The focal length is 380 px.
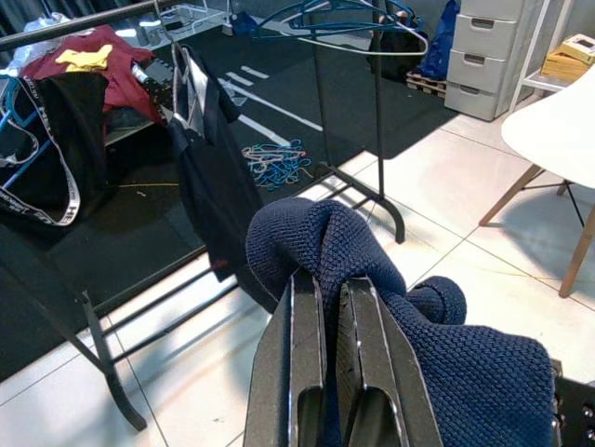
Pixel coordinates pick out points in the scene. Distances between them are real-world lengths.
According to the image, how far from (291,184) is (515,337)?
1.50 metres

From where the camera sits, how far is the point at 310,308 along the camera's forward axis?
0.265 ft

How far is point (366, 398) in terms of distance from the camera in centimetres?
6.6

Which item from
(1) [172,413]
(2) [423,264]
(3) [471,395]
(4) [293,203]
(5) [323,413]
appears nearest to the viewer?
(5) [323,413]

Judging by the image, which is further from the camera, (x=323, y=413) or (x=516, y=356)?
(x=516, y=356)

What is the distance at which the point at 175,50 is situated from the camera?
739mm

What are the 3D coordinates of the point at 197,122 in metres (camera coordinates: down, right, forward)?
(-0.190, -0.206, 0.719)

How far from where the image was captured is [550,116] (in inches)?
41.16

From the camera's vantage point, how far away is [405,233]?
135.8 cm

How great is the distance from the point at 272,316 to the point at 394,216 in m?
1.23

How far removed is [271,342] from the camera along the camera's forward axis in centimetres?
7.5

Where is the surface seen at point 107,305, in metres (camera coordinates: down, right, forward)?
(0.252, -0.592, 1.117)

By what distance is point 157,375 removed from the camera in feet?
3.51

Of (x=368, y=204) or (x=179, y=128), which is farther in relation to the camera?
(x=368, y=204)

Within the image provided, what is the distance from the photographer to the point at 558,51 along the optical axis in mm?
1546

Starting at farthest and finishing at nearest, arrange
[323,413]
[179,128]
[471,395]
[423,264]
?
[423,264]
[179,128]
[471,395]
[323,413]

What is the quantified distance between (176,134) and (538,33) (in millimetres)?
1534

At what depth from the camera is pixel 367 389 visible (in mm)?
66

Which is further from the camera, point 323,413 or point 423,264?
point 423,264

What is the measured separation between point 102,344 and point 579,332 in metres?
1.30

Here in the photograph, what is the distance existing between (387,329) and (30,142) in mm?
830

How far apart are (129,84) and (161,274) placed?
2.644ft

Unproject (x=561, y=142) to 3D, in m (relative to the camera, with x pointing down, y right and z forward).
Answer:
(-0.202, 0.661, 0.972)
